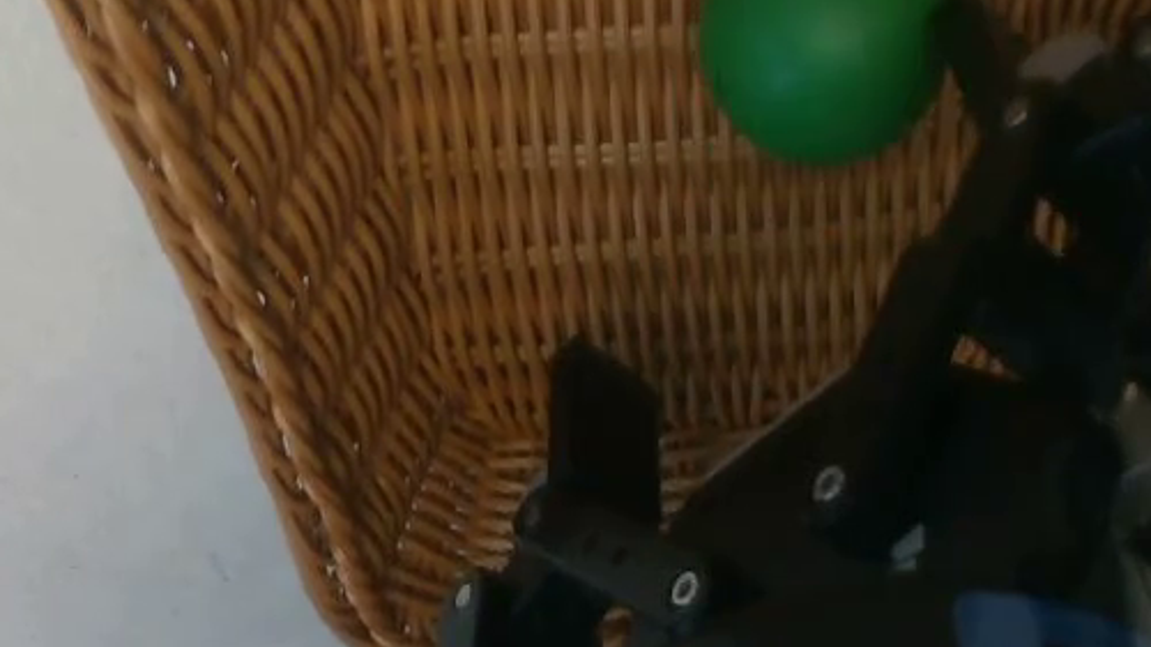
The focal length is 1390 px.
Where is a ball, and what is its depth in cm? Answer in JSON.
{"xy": [820, 63], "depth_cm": 24.6}
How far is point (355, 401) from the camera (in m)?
0.304
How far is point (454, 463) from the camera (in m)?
0.353
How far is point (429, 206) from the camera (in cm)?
31.3
